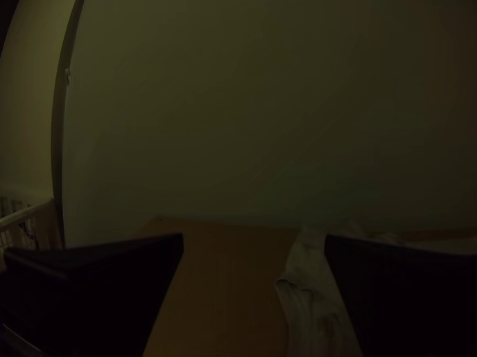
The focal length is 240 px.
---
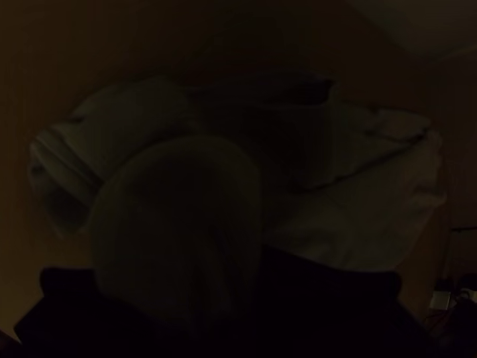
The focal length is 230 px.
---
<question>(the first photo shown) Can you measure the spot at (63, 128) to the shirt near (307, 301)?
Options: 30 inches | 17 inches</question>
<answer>30 inches</answer>
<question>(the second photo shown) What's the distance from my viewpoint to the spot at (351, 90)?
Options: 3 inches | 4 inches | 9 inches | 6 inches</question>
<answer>9 inches</answer>
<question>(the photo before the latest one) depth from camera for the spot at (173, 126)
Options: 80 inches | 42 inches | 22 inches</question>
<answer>22 inches</answer>
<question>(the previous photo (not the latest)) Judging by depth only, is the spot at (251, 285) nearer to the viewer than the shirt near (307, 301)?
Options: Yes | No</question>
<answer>No</answer>
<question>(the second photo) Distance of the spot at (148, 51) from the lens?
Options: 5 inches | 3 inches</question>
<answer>5 inches</answer>
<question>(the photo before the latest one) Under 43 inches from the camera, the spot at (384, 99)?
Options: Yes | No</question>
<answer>Yes</answer>
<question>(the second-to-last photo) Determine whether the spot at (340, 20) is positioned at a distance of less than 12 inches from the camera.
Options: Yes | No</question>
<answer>No</answer>
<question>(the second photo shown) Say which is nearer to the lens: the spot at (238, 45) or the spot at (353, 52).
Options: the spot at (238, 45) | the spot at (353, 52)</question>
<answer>the spot at (238, 45)</answer>
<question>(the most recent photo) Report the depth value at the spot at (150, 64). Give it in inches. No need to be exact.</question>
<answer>5 inches</answer>
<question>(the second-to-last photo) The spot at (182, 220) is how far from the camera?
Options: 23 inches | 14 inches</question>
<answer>23 inches</answer>
